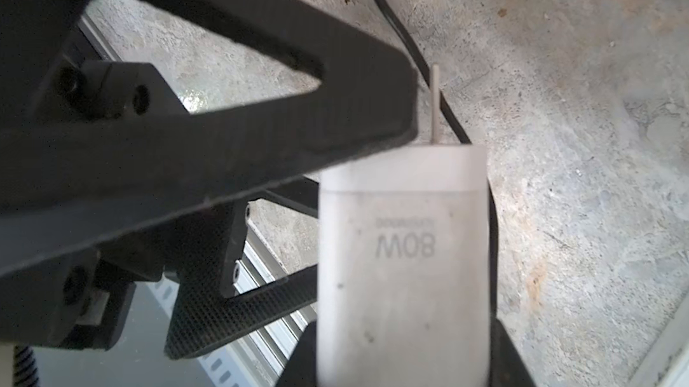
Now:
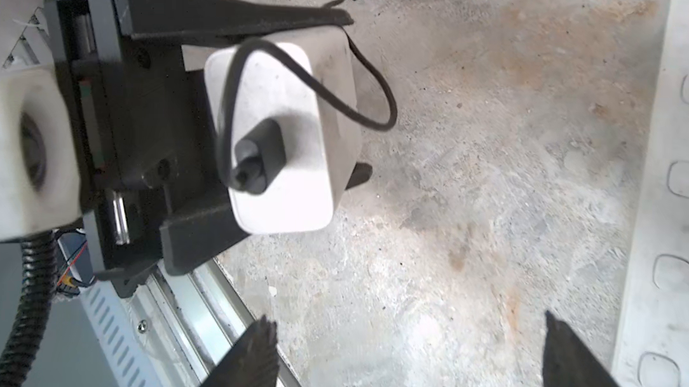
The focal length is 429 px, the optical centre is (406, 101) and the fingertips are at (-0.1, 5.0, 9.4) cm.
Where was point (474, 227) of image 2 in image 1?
[501, 183]
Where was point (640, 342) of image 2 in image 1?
out of view
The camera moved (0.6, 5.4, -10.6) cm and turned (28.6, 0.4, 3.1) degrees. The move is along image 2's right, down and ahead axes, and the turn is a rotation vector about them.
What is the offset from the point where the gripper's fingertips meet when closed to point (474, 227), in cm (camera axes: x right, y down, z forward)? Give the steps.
Same point in image 1: (501, 183)
Lens distortion: small
Without the rotation = (501, 183) rotated by (-28.6, -0.4, -3.1) degrees = (535, 445)
Disparity in y = 445 - 227 = 218 px
Pixels from centre = 445 - 101 = 344 px
Depth = (focal length × move down - pixels from centre × move ahead) / disparity = (429 × 5.4 - 344 × (-10.6)) / 218 = (2316.6 - (-3646.4)) / 218 = 5963 / 218 = 27.4 cm
Right of the camera ≈ 4.4 cm
Down from the camera ≈ 7.5 cm
Offset = (right, down, depth) - fingertips = (4.4, 7.5, 27.4) - (-0.1, 5.0, 9.4) = (4.5, 2.5, 18.0) cm
Would closing now pinch that exact spot? no
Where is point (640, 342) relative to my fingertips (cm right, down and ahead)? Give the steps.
Same point in image 1: out of view, so can't triangulate
Depth ≈ 19.9 cm
Right of the camera ≈ 10.9 cm
Down from the camera ≈ 10.5 cm
Offset = (right, down, depth) - fingertips = (10.9, 10.5, 19.9) - (-0.1, 5.0, 9.4) = (11.0, 5.5, 10.5) cm
Would closing now pinch that exact spot? no
